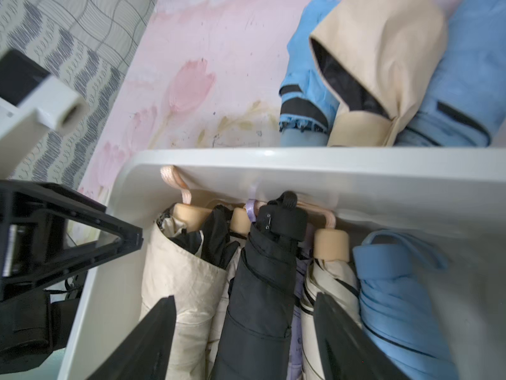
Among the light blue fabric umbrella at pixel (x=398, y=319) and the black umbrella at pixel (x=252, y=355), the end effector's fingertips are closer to the black umbrella.
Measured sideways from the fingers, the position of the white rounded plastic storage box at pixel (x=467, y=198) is 10 cm right.
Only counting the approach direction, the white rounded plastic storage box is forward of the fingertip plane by 2 cm.
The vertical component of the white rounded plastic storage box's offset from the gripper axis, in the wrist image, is 4 cm up.
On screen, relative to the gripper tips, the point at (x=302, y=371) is lower.
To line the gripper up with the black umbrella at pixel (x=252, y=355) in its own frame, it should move 1 cm right and 8 cm down.
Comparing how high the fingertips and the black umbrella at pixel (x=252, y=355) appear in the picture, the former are higher.
